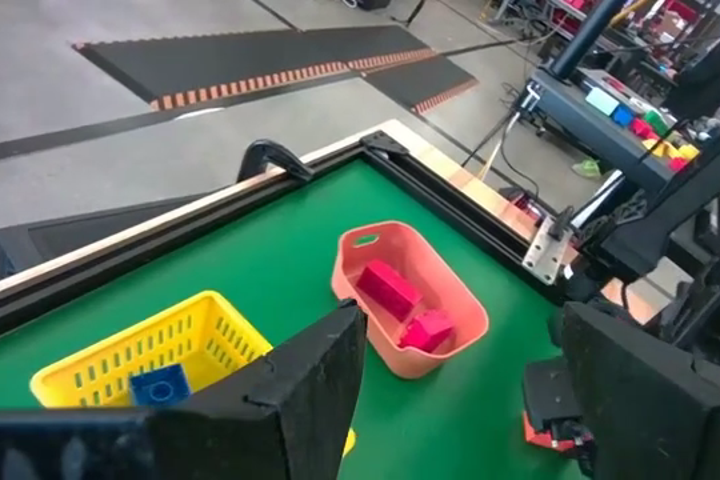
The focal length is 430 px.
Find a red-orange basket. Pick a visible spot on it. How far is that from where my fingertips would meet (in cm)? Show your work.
Where the fingertips would meet: at (466, 319), depth ≈ 11.0 cm
Red-orange basket: at (388, 242), depth ≈ 48.5 cm
Ahead = object depth − fingertip depth = 48.5 − 11.0 = 37.5 cm
Right of the fingertips ≈ -5.2 cm
Down from the fingertips ≈ -2.2 cm
Straight-line distance = √(ahead² + right² + down²) = √(37.5² + (-5.2)² + (-2.2)²) = 37.9 cm
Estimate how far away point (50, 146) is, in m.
1.499
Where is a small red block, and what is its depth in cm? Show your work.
Position in the image: (430, 328)
Edges: (409, 346), (446, 315)
Size in the image = √((446 − 409)² + (346 − 315)²) = 48 px
Actual size ≈ 4.4 cm
Depth = focal length × actual size / size in the image = 430 × 4.4 / 48 = 39.4 cm
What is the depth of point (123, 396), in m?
0.295
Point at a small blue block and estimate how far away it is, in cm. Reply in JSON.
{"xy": [160, 388], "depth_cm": 29.2}
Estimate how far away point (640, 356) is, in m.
0.075
